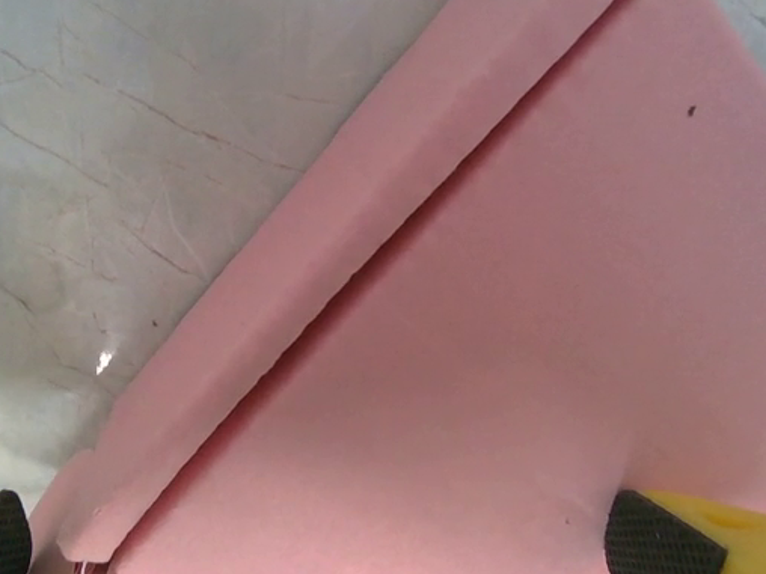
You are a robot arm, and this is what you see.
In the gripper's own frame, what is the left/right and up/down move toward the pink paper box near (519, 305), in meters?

It's 0.029 m right and 0.034 m up.

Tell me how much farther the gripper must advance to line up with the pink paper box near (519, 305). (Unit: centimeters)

Something like 0.7 cm.

